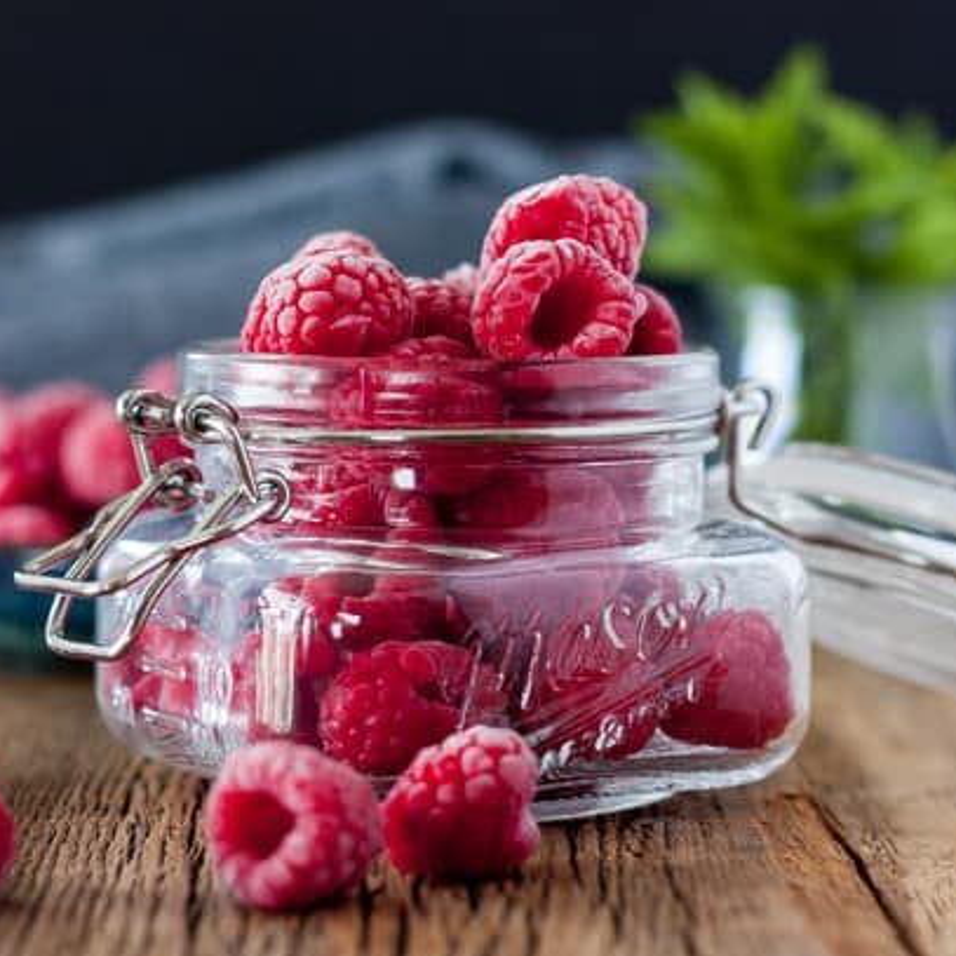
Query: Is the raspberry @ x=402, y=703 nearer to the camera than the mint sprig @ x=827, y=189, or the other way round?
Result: the raspberry
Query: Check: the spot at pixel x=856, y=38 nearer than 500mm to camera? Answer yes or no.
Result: no
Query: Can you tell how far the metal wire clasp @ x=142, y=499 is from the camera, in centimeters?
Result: 41.7cm
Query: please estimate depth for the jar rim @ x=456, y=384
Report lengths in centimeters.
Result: 39.8cm
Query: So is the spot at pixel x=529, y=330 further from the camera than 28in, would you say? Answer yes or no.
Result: no
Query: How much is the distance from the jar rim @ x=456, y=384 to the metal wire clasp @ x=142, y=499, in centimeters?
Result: 5.0cm
